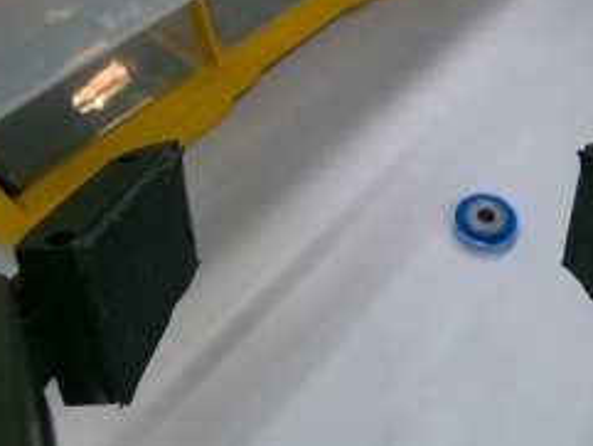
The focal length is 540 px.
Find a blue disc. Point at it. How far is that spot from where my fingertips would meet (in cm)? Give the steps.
Where the fingertips would meet: pixel (372, 201), depth ≈ 10.8 cm
Blue disc: pixel (485, 218), depth ≈ 24.7 cm
Forward = object depth - fingertip depth = 24.7 - 10.8 = 13.9 cm
Right of the fingertips ≈ 5.8 cm
Down from the fingertips ≈ 0.2 cm
Distance = √(forward² + right² + down²) = √(13.9² + 5.8² + 0.2²) = 15.1 cm
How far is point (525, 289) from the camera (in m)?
0.228
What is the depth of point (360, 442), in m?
0.196
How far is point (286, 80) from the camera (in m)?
0.312
